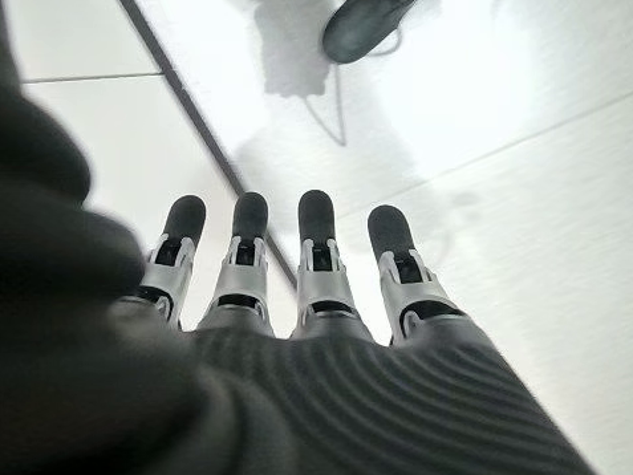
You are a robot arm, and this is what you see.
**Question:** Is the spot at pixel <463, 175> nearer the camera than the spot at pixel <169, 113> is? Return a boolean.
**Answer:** False

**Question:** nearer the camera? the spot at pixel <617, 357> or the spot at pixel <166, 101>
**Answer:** The spot at pixel <166, 101>.

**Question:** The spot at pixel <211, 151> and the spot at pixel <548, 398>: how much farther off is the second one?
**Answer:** Approximately 5.4 in.

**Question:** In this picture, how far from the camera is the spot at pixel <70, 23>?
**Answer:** Approximately 13.2 in.

